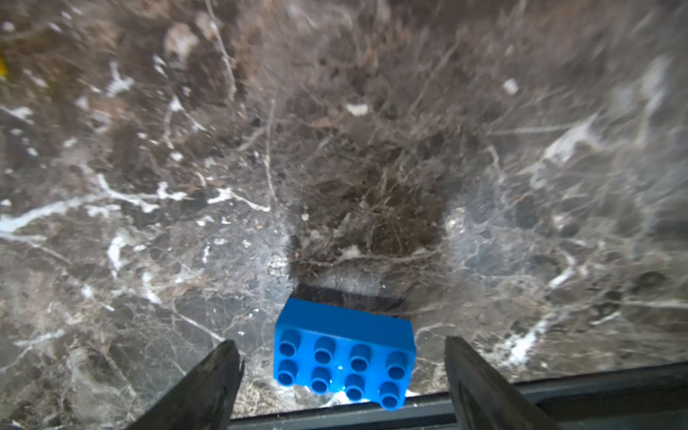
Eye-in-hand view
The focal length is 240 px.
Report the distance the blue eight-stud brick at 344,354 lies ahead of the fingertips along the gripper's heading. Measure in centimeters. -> 0.8 cm
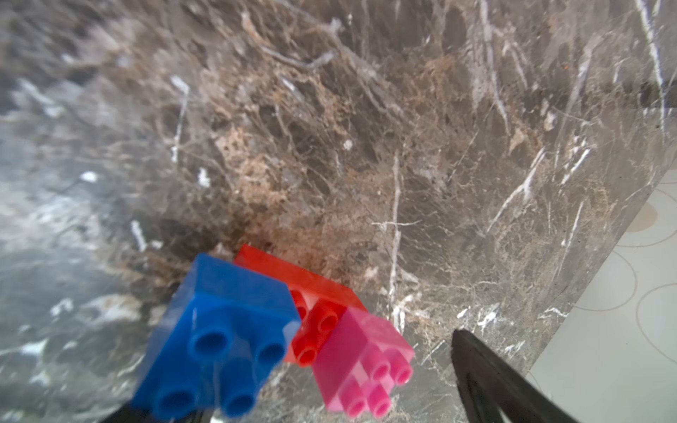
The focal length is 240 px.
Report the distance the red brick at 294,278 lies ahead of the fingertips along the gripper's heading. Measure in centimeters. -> 1.1 cm
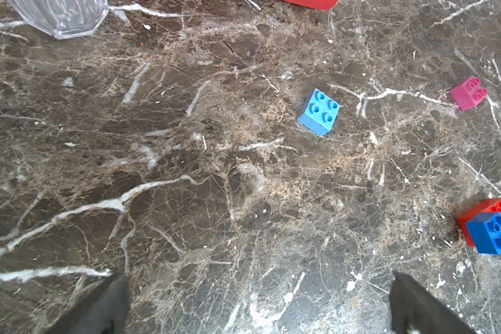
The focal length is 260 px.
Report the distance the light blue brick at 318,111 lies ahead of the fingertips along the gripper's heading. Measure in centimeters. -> 18.3 cm
